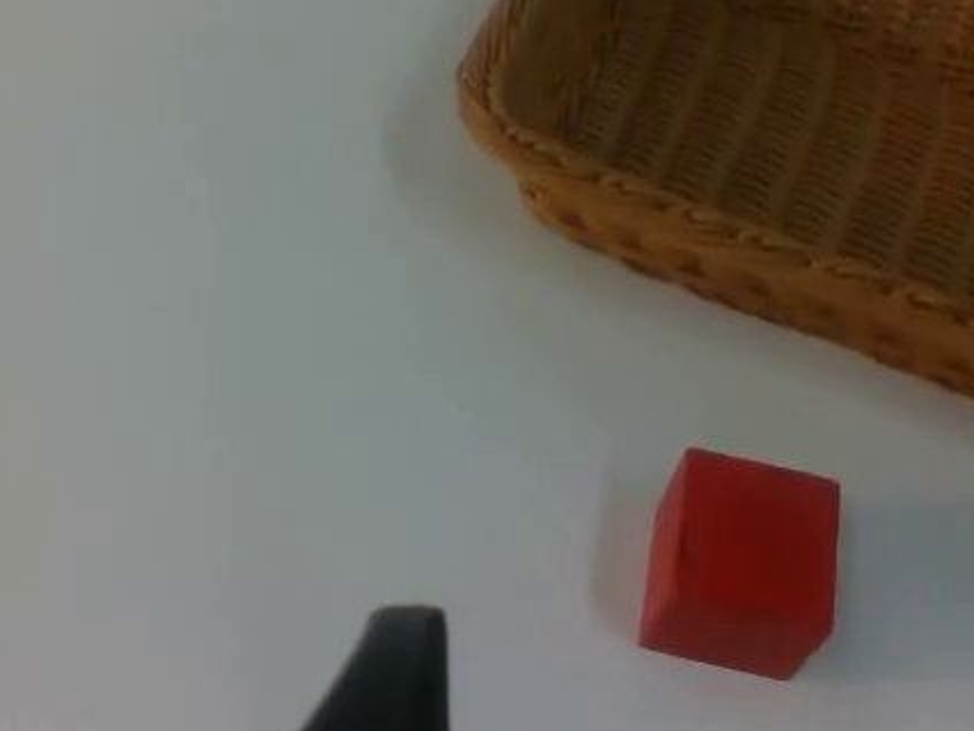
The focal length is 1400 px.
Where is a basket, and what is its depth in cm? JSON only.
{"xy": [904, 129], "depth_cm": 56.0}
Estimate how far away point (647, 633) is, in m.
0.434
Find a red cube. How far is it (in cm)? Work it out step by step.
Pixel: (741, 574)
Opposite edges: (724, 665), (767, 465)
Size in pixels = √((767 - 724)² + (665 - 465)²) = 205 px
True size ≈ 6.3 cm
Distance from the camera = focal length × true size / size in pixels = 1400 × 6.3 / 205 = 43.0 cm
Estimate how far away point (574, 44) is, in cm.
54.0
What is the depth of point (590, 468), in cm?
47.6
